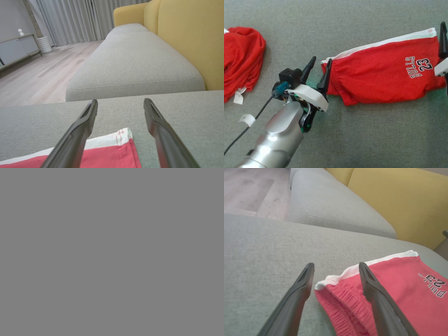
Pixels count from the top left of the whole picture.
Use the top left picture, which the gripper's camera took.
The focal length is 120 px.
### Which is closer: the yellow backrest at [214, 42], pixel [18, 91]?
I'd say the yellow backrest at [214, 42].

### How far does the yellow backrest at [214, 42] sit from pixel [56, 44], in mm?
Estimated: 4032mm.

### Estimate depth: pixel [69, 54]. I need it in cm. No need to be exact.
Maybe 247cm.

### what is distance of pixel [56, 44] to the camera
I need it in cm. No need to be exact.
Roughly 369cm from the viewpoint.

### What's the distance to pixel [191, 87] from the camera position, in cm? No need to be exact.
Pixel [191, 87] sits about 39cm away.

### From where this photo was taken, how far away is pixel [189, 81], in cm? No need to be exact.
I'd estimate 40cm.

